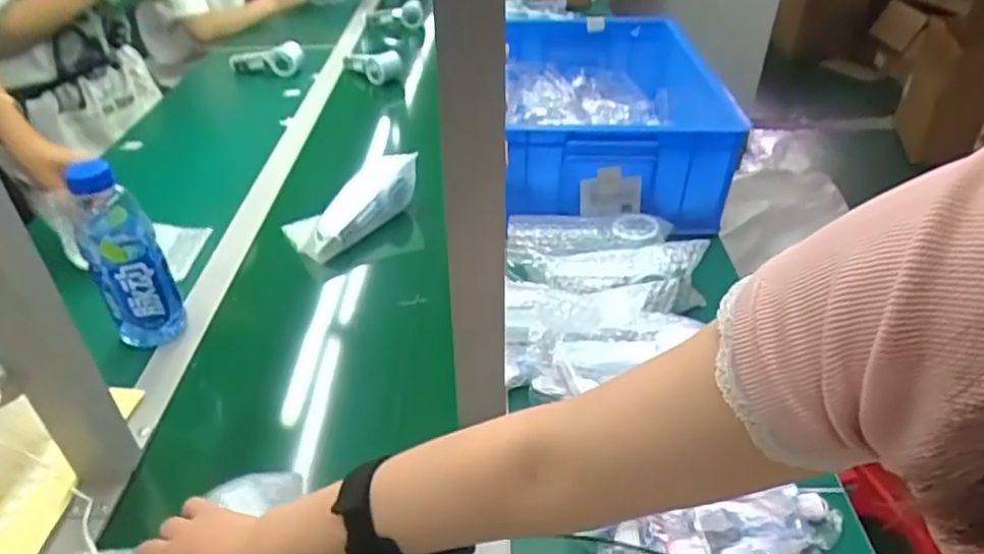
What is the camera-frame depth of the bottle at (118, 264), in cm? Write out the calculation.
Opposite edges: (85, 160), (159, 346)
True size parallel to the image plane ~ 20.9 cm
Apparent size = sqrt((159 - 85)**2 + (346 - 160)**2) = 200 px
Focal length ~ 660 px
Distance from the camera = focal length * true size / apparent size = 660 * 20.9 / 200 = 69.0 cm
